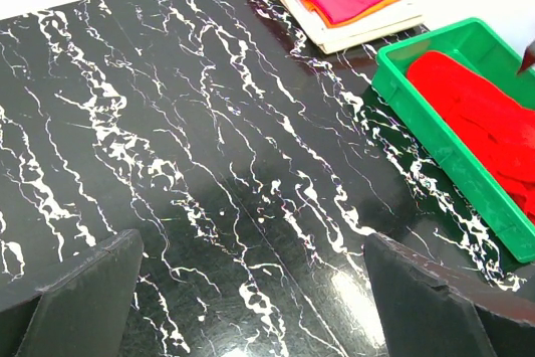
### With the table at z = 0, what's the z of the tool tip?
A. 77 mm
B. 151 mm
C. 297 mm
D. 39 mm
C.

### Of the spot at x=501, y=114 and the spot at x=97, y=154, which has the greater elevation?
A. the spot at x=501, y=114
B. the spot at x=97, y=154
A.

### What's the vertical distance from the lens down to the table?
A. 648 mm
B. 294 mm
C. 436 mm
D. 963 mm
C.

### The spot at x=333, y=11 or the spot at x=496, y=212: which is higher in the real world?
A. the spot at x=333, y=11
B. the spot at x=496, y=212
A.

